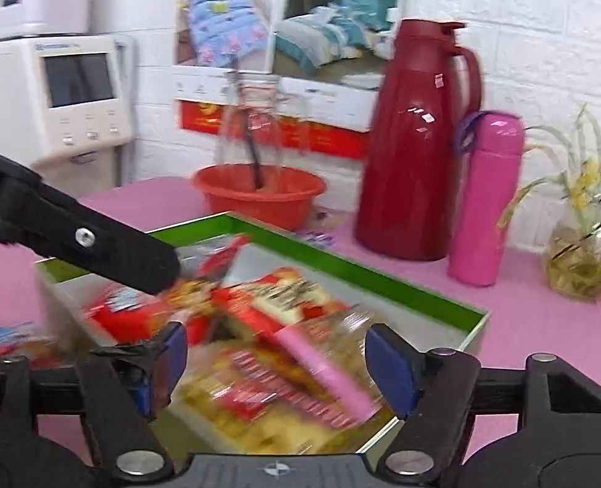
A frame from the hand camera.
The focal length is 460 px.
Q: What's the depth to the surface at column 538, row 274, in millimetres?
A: Roughly 553 mm from the viewpoint.
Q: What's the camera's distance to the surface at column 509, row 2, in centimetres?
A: Looks like 52.5 cm.
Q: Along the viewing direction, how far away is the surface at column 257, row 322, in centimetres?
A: Approximately 29.1 cm.
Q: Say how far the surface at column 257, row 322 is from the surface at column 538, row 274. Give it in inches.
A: Best guess: 17.1 in.
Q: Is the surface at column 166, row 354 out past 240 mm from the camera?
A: No.
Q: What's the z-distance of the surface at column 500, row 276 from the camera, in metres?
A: Somewhere near 0.543 m.
